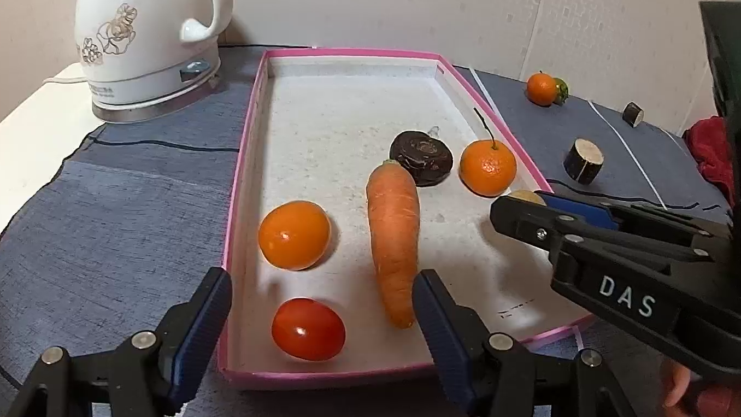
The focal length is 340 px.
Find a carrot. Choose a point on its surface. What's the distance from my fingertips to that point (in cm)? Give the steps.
Where the fingertips would meet: pixel (320, 272), depth: about 13.1 cm
Carrot: pixel (392, 193), depth: about 17.5 cm
Ahead = object depth - fingertip depth = 17.5 - 13.1 = 4.4 cm
Right of the fingertips: about 3.8 cm
Down from the fingertips: about -3.0 cm
Distance = sqrt(ahead^2 + right^2 + down^2) = sqrt(4.4^2 + 3.8^2 + (-3.0)^2) = 6.5 cm
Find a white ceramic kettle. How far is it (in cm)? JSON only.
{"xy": [149, 25], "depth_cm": 22.8}
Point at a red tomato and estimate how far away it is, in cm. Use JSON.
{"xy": [307, 329], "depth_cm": 12.2}
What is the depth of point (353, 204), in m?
0.203
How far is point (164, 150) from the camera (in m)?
0.240
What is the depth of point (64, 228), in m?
0.177
